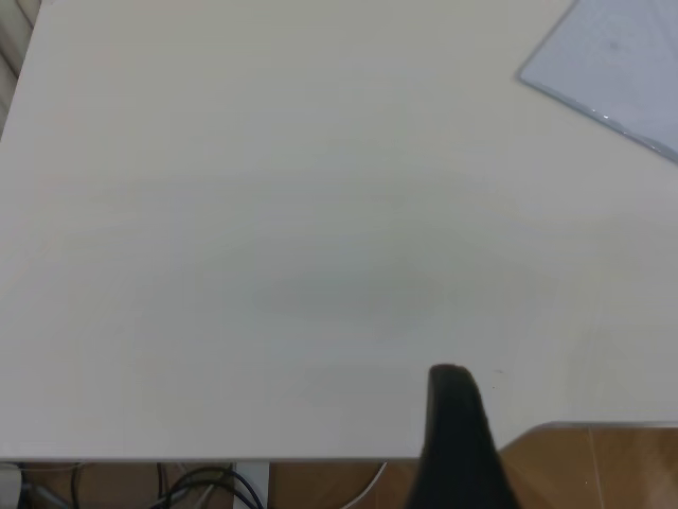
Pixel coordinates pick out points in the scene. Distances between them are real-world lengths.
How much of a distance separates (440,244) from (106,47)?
1.177ft

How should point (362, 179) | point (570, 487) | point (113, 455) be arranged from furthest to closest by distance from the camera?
point (570, 487) → point (362, 179) → point (113, 455)

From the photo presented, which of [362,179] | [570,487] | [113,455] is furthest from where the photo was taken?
[570,487]

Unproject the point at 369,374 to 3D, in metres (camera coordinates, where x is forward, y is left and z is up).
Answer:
(0.476, -0.017, -0.083)

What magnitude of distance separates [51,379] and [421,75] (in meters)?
0.395

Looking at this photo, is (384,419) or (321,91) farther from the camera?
(321,91)

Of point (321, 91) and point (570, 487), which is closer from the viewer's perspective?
point (321, 91)

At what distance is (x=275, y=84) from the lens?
585 mm

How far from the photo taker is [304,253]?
1.695 feet

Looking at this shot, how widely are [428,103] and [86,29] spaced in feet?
1.074

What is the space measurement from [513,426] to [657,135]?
0.935 ft

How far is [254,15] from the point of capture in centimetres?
61.8

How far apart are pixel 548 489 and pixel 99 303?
3.592 feet

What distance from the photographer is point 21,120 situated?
1.871ft

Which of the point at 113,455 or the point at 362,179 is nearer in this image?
the point at 113,455

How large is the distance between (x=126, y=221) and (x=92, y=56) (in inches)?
7.01

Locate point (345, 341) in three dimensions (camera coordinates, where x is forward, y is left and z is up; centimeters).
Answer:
(48.7, 0.0, -6.0)

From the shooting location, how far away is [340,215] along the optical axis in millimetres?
531

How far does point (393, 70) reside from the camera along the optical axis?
590 millimetres

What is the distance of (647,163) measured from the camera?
546 millimetres

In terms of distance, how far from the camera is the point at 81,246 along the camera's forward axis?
0.520 m

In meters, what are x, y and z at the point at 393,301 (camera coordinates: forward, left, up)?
(0.500, -0.036, -0.030)

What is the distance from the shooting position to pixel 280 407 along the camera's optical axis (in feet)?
1.531
